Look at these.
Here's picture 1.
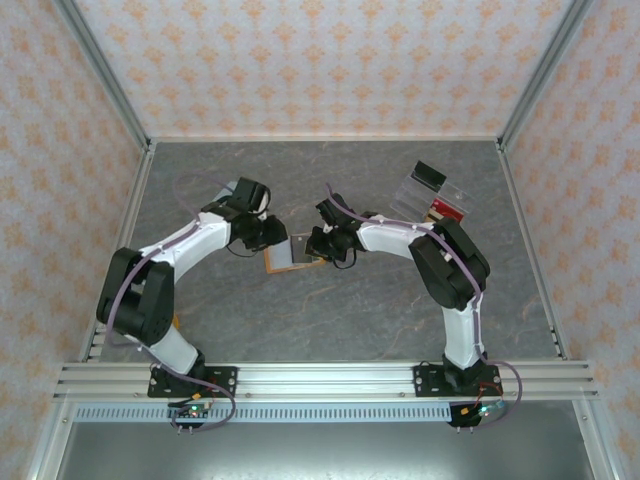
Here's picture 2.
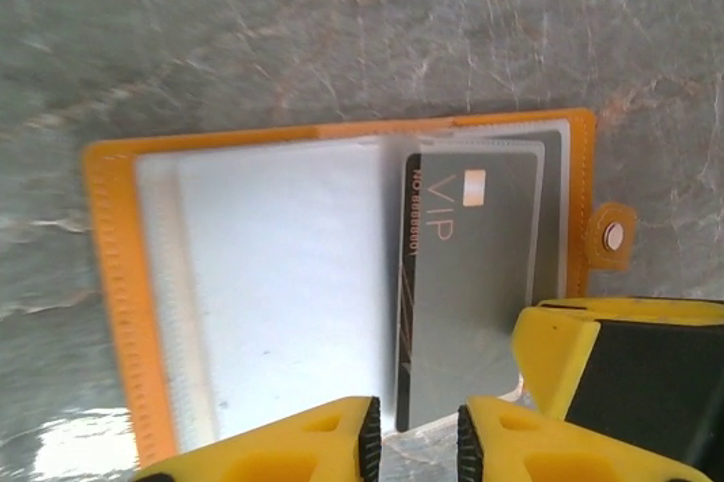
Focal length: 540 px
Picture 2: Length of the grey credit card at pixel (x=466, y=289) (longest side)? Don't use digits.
Nine centimetres
